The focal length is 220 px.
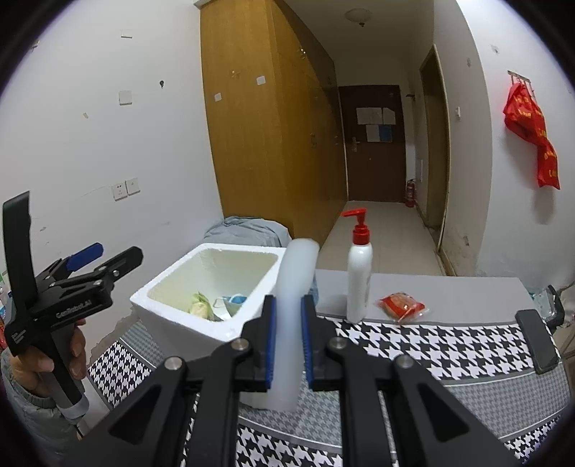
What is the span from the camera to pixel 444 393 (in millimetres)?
44

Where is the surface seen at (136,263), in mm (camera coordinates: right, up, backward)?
(-136, -17, -164)

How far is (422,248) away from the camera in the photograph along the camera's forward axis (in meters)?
1.984

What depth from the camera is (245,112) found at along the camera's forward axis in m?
1.268

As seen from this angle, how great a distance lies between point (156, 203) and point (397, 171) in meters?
3.493

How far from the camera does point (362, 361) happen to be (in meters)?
0.068

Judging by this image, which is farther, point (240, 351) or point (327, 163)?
point (327, 163)

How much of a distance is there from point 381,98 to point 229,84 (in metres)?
2.795

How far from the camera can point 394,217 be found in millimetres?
2850

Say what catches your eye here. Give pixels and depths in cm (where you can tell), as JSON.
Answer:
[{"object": "white foam tube", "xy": [291, 323], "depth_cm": 11.1}, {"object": "red snack packet", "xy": [402, 305], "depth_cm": 35.4}, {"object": "black phone", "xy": [537, 340]}]

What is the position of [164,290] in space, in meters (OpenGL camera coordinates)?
(-0.176, -0.065, -0.273)

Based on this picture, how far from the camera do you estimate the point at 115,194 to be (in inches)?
33.80

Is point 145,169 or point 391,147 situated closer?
point 145,169

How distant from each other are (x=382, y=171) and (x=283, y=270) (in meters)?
3.791

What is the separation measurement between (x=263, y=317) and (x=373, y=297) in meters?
0.385

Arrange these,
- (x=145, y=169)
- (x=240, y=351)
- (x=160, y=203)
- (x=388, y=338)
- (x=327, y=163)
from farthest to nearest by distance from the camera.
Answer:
1. (x=327, y=163)
2. (x=160, y=203)
3. (x=145, y=169)
4. (x=388, y=338)
5. (x=240, y=351)

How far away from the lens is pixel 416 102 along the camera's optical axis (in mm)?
2218

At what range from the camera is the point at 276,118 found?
1225 millimetres
